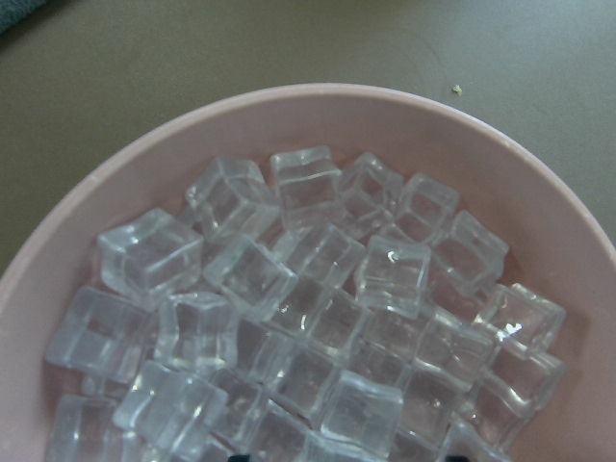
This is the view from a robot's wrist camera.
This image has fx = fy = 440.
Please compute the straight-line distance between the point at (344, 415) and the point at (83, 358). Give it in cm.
That's roughly 8.8 centimetres.
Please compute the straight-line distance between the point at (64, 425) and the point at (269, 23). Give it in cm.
That's roughly 20.3 centimetres.
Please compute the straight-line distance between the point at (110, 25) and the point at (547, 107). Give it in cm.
That's roughly 24.7 centimetres.
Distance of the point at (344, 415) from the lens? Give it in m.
Roughly 0.158 metres.
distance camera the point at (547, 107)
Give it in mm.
Its depth is about 268 millimetres.
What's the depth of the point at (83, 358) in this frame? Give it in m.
It's 0.134 metres away.
